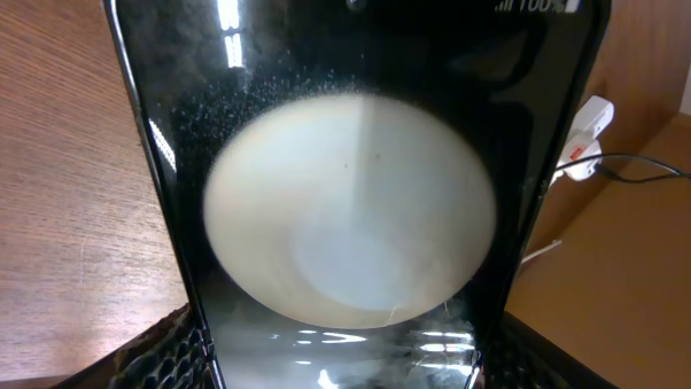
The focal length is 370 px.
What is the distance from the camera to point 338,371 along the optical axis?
0.094 meters

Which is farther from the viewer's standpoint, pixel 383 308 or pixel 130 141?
pixel 130 141

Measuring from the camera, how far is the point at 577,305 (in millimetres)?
758

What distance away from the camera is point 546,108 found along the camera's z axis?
6.2 cm

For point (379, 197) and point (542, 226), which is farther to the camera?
point (542, 226)

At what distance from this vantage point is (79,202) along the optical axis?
0.713ft

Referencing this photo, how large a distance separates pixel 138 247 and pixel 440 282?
0.788 ft

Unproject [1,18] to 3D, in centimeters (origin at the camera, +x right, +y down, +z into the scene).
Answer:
(-14.3, -7.3, 15.7)

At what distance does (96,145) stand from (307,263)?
0.604ft

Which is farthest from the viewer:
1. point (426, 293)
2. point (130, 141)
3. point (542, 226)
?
point (542, 226)

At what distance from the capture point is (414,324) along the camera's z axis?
8.6 centimetres

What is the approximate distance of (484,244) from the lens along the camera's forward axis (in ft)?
0.247

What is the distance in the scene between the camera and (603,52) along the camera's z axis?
447mm

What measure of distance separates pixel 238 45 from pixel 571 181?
730 millimetres

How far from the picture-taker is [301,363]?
9.3 cm

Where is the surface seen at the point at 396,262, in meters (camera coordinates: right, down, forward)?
(0.011, 0.014, 0.077)

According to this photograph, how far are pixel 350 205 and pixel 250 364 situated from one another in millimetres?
51

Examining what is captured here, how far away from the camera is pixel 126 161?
21.8 cm

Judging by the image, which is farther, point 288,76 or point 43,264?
point 43,264

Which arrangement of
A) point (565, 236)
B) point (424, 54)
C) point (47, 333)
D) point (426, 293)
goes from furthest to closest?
1. point (565, 236)
2. point (47, 333)
3. point (426, 293)
4. point (424, 54)

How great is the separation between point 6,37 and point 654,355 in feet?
3.089

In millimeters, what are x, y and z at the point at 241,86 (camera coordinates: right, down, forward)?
(-17, -18, 61)

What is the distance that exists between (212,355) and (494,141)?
3.13 inches
